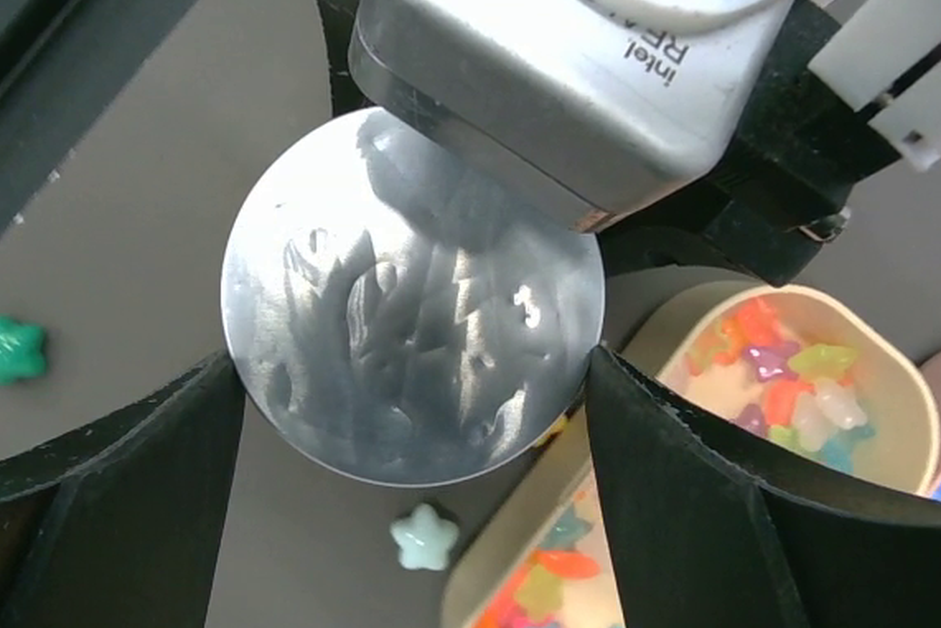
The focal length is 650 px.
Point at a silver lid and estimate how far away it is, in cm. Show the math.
Pixel: (416, 317)
Opposite edges: (237, 218), (560, 413)
Size in the image = sqrt((560 - 237)^2 + (413 - 218)^2) = 377 px
Physical size ≈ 8.2 cm
Depth = focal length * physical size / size in the image = 650 * 8.2 / 377 = 14.1 cm
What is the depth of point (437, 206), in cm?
13.8
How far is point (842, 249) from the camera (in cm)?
25.1
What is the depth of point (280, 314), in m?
0.136
